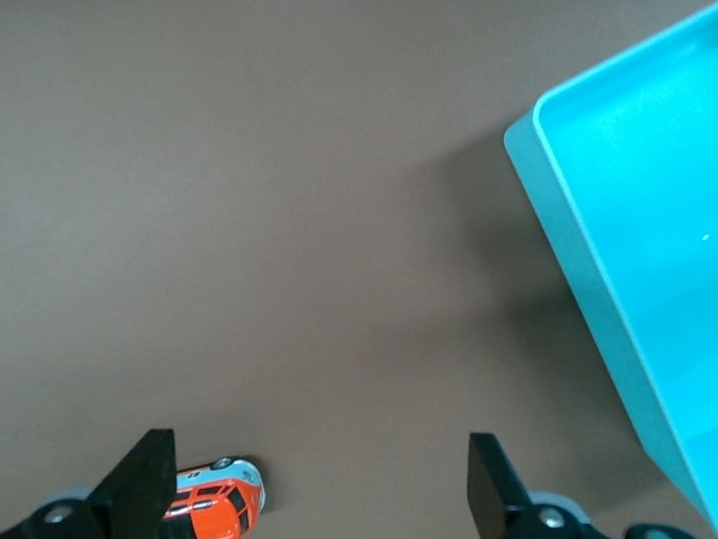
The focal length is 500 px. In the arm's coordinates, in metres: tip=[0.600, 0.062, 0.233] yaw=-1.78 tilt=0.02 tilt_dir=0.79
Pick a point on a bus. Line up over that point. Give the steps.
Bus: pixel (208, 511)
Where the gripper would land: (348, 305)
Offset right in the image ≈ -0.105 m
Offset up in the image ≈ -0.145 m
Image right, in the arm's axes = (cos(yaw), sin(yaw)) = (cos(-1.78), sin(-1.78)) = (-0.208, -0.978)
Image up, in the arm's axes = (-sin(yaw), cos(yaw)) = (0.978, -0.208)
Move = offset right * image right + offset up * image up = -0.105 * (-0.208, -0.978) + (-0.145) * (0.978, -0.208) = (-0.120, 0.133) m
Goal = tip + move = (0.600, 0.062) + (-0.120, 0.133) = (0.480, 0.195) m
Distance to move = sqrt((-0.120)^2 + 0.133^2) = 0.179 m
Already lined up (within 0.02 m)? 0.179 >= 0.02, so no
